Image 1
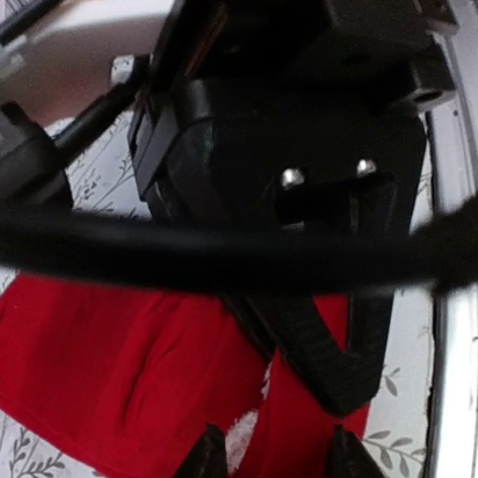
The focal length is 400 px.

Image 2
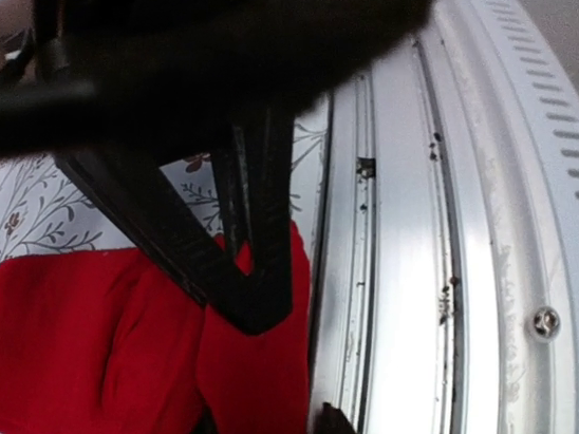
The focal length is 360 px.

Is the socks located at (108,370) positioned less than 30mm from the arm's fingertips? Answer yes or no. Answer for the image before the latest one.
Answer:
No
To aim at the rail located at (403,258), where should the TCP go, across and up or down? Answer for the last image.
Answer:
Right: 43mm; up: 32mm
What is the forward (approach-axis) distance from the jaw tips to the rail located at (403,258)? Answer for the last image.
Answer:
40mm
